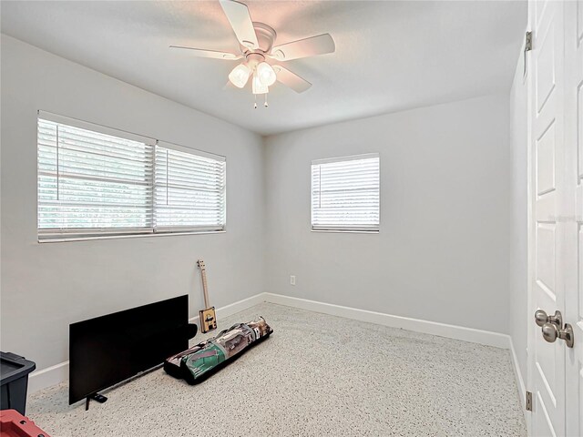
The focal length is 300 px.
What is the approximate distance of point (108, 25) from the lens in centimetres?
192

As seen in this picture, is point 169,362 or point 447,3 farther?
point 169,362

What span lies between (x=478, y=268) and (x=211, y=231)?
3.01 meters

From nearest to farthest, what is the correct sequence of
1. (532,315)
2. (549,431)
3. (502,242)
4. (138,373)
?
(549,431), (532,315), (138,373), (502,242)

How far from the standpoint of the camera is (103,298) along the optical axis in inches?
101

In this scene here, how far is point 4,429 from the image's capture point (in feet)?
2.91

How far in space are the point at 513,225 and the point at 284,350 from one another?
238 cm

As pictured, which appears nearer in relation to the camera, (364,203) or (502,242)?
(502,242)

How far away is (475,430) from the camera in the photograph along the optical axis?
179 cm

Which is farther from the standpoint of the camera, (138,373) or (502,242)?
(502,242)

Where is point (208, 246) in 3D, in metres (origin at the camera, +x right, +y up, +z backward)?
(-1.02, -0.34, -3.62)

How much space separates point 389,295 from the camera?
139 inches

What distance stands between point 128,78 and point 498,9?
9.29ft

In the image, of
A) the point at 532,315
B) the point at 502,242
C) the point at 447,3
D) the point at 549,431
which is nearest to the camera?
the point at 549,431

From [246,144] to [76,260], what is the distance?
253 centimetres

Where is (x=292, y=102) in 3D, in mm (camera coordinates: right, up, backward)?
(15, 1247, -3180)

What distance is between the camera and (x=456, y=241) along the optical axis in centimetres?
314

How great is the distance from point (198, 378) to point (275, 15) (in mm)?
2588

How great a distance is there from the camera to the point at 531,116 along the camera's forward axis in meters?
1.41

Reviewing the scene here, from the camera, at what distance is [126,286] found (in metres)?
2.75

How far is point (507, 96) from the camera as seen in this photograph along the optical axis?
287cm

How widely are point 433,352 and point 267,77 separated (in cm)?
280

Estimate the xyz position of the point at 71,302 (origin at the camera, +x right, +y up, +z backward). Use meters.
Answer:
(-1.76, -0.68, -2.37)
